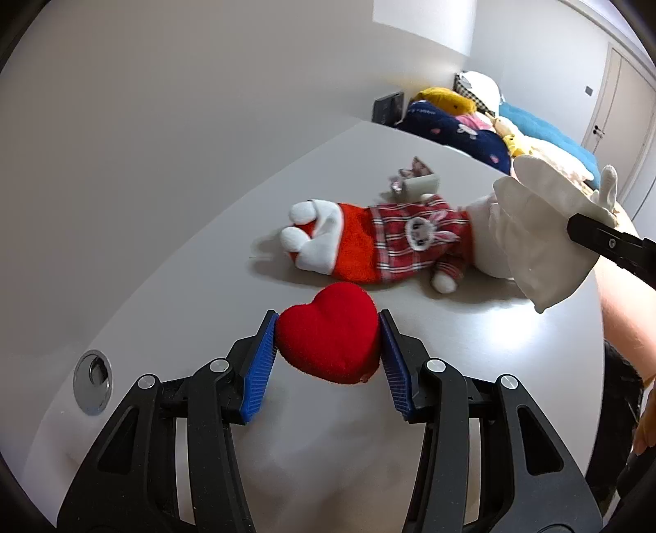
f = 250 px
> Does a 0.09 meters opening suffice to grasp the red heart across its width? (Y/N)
Y
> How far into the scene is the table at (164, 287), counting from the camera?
0.209 meters
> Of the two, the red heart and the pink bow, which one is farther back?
the pink bow
